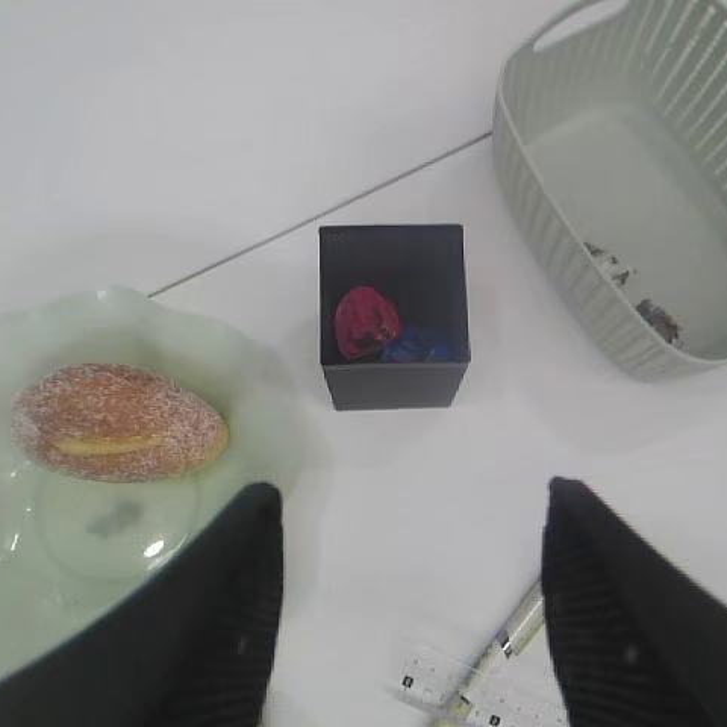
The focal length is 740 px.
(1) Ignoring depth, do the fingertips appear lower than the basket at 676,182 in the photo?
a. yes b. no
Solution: a.
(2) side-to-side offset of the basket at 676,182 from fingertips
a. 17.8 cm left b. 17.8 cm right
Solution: b.
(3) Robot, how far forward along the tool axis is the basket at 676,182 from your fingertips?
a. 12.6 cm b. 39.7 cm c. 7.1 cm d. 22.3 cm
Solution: b.
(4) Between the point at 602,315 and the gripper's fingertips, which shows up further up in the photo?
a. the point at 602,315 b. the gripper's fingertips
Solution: a.
